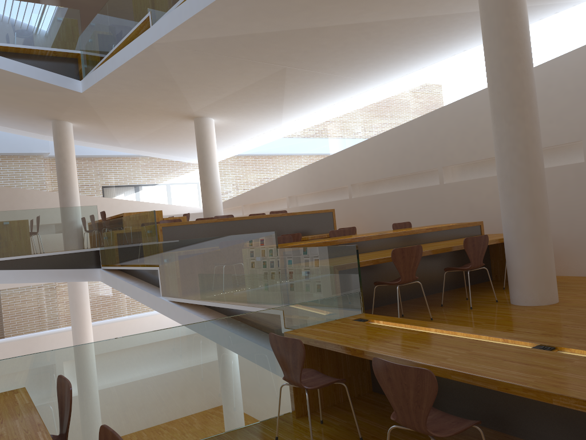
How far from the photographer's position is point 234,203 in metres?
13.7

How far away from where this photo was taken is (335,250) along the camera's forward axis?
4.25 metres

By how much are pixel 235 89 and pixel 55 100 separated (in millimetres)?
3740

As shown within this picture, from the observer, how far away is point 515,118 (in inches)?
188

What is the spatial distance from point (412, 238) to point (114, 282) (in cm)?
517

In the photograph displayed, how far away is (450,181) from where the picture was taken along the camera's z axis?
792 centimetres

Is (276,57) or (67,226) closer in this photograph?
(276,57)

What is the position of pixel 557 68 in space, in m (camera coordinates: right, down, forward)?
(3.26, -1.87, 6.26)

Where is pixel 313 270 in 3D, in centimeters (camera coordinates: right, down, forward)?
(18, 45, 450)

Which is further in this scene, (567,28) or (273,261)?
(567,28)

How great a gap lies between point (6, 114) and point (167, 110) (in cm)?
405

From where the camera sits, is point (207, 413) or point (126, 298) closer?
point (207, 413)

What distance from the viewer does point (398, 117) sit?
28.5 ft

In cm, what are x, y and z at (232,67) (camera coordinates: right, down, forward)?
(-92, -230, 766)

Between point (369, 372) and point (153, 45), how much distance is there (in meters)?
5.07

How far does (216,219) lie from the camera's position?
767cm

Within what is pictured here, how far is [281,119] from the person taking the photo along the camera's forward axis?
10.9 metres

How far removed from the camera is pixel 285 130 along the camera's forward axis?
457 inches

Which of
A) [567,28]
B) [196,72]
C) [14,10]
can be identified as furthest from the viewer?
[14,10]

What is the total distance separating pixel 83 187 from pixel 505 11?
11.6 metres

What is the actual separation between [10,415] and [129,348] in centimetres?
86

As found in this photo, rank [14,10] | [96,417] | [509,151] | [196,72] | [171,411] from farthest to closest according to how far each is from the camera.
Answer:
[14,10] > [196,72] > [509,151] > [171,411] > [96,417]

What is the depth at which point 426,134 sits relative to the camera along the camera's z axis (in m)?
8.05
